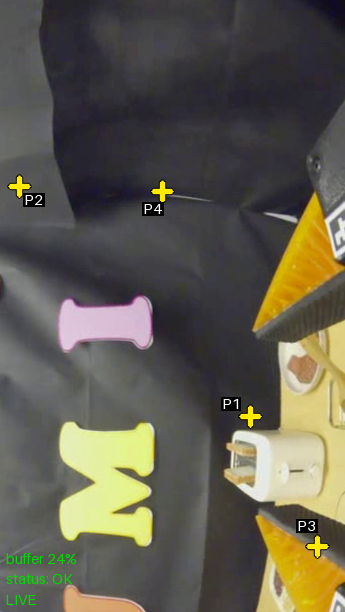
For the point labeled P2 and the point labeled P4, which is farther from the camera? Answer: The point labeled P4
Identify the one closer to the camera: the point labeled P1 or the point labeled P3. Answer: The point labeled P3
